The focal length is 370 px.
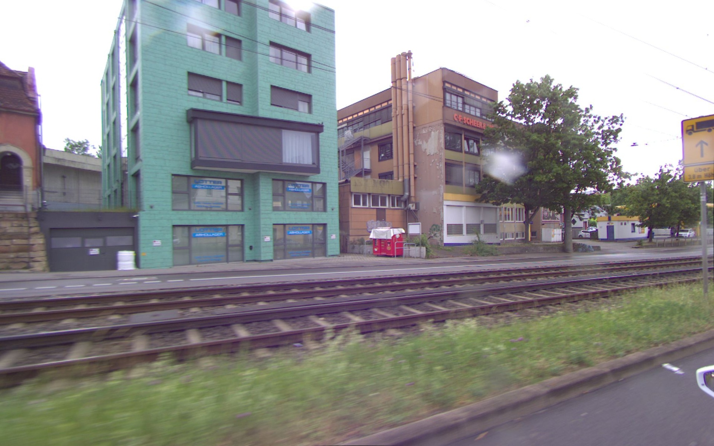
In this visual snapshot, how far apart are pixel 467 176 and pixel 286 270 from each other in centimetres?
2656

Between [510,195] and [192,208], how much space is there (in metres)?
25.2

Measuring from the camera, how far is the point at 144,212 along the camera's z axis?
2082cm

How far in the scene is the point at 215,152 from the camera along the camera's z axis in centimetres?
2208

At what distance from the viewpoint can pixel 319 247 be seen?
27447mm

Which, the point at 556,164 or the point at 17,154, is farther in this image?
the point at 556,164

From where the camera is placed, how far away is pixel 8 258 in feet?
55.4

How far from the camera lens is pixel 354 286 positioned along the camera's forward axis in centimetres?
924

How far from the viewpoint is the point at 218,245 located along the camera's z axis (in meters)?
23.9

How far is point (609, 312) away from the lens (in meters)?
5.56

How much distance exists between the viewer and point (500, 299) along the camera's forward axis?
281 inches

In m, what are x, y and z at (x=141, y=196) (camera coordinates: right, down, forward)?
(-12.33, -1.59, 20.74)

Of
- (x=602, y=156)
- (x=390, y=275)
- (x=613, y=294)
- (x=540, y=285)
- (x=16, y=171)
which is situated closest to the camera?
(x=613, y=294)

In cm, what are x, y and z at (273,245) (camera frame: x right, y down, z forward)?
(-589, 127, 2502)

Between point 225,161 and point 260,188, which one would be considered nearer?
point 225,161

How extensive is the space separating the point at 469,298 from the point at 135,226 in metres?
20.2

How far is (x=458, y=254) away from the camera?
25.8 meters

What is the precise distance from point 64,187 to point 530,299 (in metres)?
57.9

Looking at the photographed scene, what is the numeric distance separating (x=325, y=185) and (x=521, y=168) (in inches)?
656

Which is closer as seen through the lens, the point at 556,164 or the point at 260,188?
the point at 260,188

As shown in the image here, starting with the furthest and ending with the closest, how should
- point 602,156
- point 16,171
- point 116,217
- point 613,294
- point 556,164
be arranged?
point 602,156 > point 556,164 > point 16,171 > point 116,217 > point 613,294

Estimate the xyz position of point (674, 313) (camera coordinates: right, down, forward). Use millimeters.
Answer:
(4803, 1285, 5580)

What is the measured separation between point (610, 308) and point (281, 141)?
2144 cm
